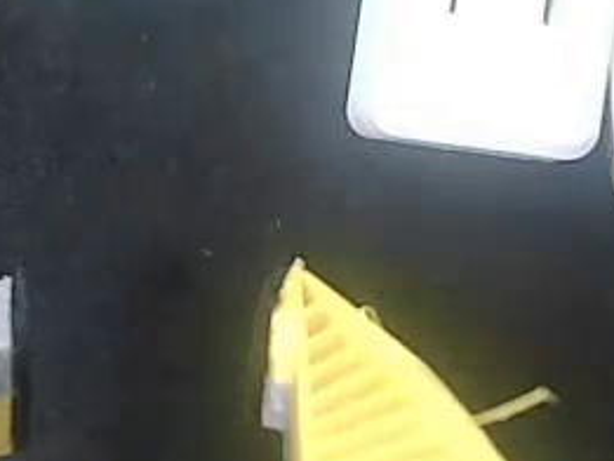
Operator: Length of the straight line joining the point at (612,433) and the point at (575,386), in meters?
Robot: 0.008 meters
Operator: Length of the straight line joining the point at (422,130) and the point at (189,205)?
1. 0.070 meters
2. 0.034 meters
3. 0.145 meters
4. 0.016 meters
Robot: 2
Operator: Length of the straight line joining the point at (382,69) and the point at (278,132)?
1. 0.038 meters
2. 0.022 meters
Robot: 2
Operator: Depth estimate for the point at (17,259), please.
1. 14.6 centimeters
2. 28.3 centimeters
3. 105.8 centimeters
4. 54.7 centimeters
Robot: 1
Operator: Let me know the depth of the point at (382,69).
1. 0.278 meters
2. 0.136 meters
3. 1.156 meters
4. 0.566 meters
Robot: 2
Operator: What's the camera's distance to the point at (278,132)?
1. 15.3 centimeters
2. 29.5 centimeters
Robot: 1
